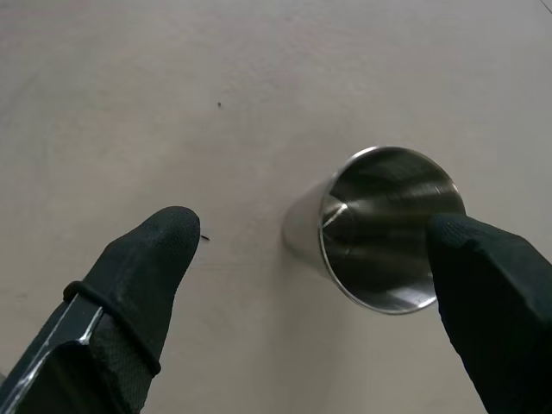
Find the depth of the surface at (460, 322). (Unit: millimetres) 78 mm
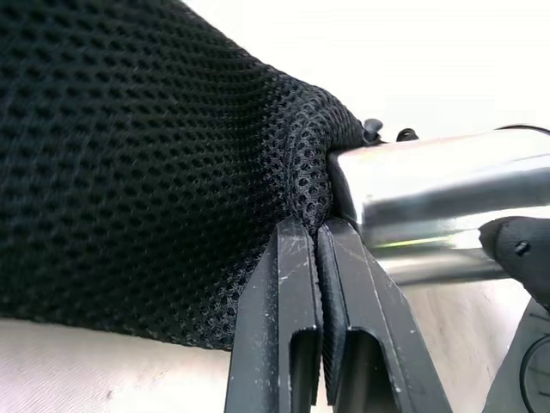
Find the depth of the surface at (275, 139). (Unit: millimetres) 106 mm
